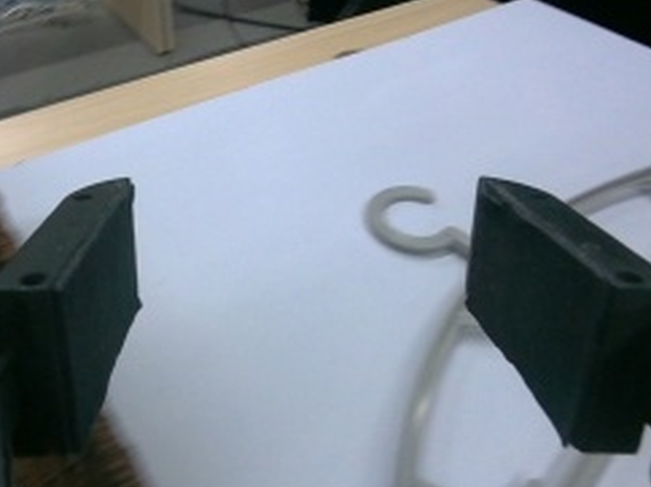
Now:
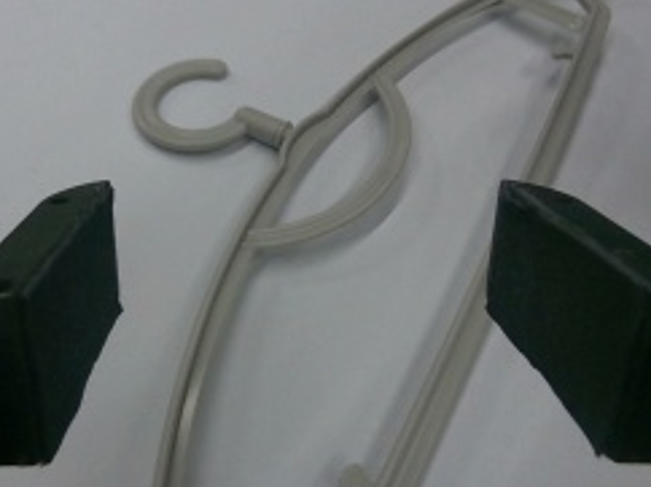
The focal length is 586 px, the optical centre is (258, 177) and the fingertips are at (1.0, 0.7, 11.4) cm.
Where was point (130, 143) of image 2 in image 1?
[362, 238]
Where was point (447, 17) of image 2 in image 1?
[608, 186]
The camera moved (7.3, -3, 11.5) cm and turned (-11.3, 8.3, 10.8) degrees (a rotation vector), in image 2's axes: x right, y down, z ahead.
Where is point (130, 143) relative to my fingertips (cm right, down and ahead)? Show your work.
Match in image 1: (362, 238)
Lens distortion: small
With the camera's turn undone = (362, 238) rotated by (11.3, -8.3, -10.8) degrees = (275, 110)
Parallax in x = 275 - 130 = 145 px
Pixels from centre = 275 - 258 = 17 px
Depth = (focal length * move right - pixels from centre * move ahead) / parallax = (586 * 7.3 - 17 * 11.5) / 145 = (4277.8 - 195.5) / 145 = 4082.3 / 145 = 28.2 cm
Right of the camera = (x - centre x) * depth / focal length = (130 - 258) * 28.2 / 586 = -6.2 cm
Down from the camera = (y - centre y) * depth / focal length = (143 - 177) * 28.2 / 586 = -1.6 cm
From the fingertips = (right, down, depth) - fingertips = (-6.2, -1.6, 28.2) - (1.0, 0.7, 11.4) = (-7.2, -2.3, 16.8) cm
Is that point where the fingertips would close? no
